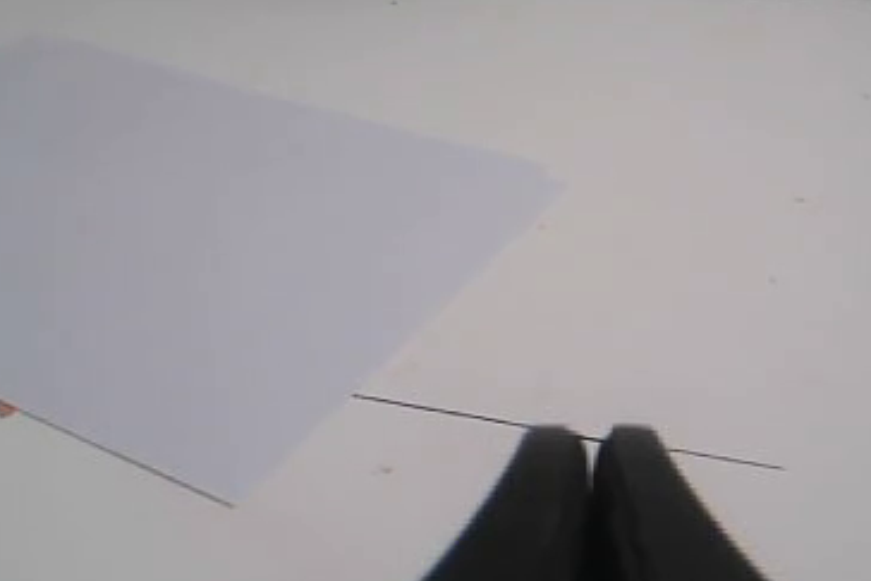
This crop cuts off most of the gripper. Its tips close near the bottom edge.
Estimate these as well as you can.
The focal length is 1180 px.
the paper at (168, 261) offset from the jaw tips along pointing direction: 31.4cm.
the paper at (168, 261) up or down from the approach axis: Down.
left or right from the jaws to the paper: Left.
